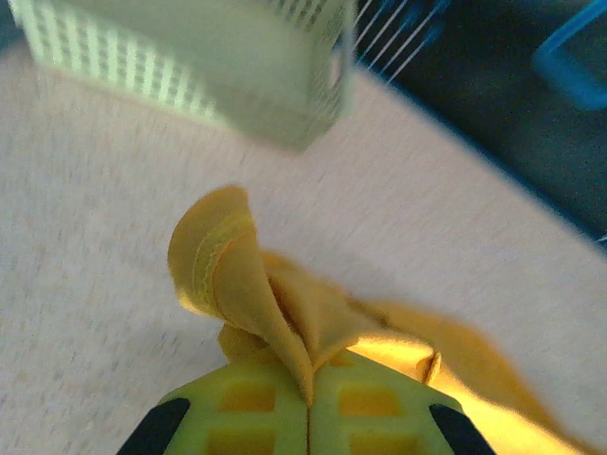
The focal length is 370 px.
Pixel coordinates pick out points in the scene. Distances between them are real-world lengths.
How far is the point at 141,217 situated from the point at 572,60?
53.5 cm

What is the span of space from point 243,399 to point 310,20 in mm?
502

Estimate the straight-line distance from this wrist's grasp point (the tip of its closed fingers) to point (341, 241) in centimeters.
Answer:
31.8

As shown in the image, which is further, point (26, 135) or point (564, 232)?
point (564, 232)

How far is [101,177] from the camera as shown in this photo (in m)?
0.317

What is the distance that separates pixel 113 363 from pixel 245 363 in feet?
0.815

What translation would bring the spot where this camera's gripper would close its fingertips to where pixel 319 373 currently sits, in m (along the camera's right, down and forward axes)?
(0.002, -0.005, -0.021)

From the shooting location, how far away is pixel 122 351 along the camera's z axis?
0.280m

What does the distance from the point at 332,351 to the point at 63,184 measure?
0.307m

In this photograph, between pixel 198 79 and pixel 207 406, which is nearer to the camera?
pixel 207 406

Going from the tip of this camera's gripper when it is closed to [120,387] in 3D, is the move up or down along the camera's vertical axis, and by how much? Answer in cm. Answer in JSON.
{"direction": "down", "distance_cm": 8.5}

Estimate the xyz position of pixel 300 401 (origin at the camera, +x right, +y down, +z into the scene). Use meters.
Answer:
(-0.001, 0.030, 0.063)

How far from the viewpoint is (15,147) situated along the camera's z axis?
0.970 feet

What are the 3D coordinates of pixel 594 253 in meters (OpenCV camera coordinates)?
(0.512, 0.047, 0.642)

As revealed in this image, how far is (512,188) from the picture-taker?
23.54 inches

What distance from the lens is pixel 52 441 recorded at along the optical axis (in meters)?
0.244

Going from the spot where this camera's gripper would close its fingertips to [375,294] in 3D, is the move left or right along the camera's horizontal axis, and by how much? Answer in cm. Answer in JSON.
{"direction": "right", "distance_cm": 7.7}

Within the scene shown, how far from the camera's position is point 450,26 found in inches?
18.53

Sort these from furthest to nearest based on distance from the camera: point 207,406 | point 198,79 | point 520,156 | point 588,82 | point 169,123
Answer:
point 520,156
point 588,82
point 169,123
point 198,79
point 207,406

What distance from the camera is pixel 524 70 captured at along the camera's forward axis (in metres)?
0.486

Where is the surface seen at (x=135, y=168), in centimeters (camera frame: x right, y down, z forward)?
(-15.3, -5.3, 33.3)

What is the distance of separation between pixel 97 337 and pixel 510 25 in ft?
1.819

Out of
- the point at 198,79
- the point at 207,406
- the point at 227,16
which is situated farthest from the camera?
the point at 227,16

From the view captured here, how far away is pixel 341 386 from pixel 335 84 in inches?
14.66

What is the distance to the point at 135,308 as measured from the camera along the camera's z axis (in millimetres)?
294

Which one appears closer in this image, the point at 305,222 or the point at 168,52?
the point at 168,52

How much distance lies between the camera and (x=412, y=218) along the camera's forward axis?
0.469 meters
